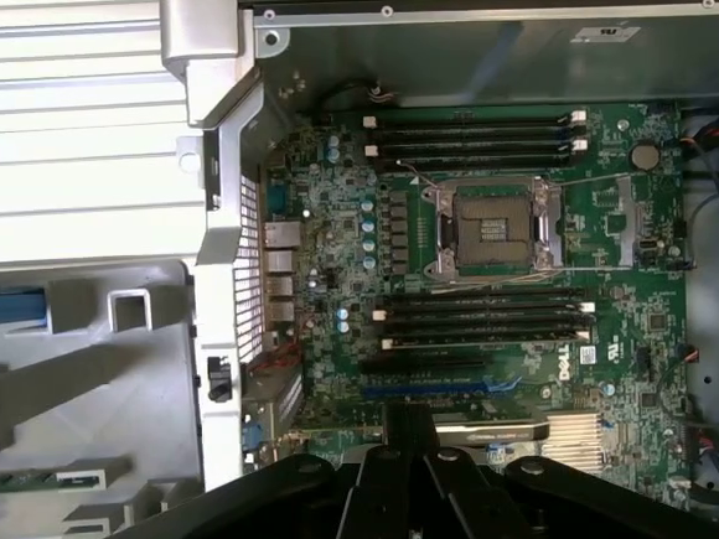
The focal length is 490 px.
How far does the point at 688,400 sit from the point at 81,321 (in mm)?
460

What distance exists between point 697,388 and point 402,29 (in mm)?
347

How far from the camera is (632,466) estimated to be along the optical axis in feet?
1.18

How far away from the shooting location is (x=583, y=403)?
35.8 centimetres

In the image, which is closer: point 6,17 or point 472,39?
point 472,39

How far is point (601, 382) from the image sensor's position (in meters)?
0.36

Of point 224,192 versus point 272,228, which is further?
point 272,228

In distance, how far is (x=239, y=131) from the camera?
0.736 feet

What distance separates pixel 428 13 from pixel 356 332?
0.22 meters

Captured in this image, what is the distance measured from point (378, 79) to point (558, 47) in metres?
0.10

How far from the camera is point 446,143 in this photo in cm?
35.4

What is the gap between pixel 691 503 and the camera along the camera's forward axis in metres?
0.36

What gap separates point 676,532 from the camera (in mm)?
78

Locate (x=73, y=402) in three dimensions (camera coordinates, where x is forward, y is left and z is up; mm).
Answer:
(375, 219, -102)

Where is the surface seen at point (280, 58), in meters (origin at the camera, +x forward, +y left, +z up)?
(0.218, 0.035, 0.094)

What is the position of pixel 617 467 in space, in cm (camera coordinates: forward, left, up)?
(35.9, -19.4, -14.9)

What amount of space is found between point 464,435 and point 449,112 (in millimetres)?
224

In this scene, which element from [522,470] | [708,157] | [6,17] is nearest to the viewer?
[522,470]

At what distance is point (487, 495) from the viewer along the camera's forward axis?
0.09 m

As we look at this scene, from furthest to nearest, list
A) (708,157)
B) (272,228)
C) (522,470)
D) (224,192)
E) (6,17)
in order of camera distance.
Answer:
(6,17), (708,157), (272,228), (224,192), (522,470)

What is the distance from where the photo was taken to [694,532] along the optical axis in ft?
0.26

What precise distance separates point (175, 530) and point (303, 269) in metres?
0.28

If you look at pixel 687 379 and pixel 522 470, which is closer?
pixel 522 470
